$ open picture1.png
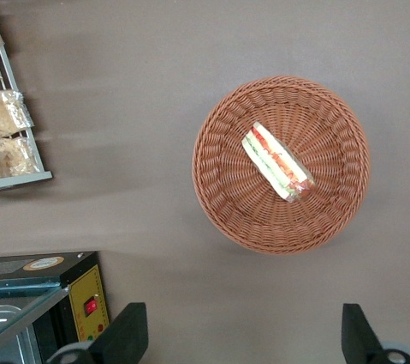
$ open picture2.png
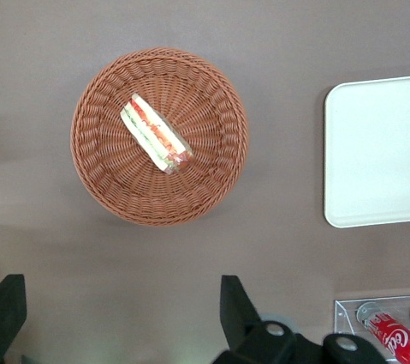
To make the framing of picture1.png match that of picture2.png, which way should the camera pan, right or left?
right

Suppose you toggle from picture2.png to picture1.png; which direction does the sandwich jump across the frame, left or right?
right

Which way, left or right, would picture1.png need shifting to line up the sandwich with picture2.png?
left

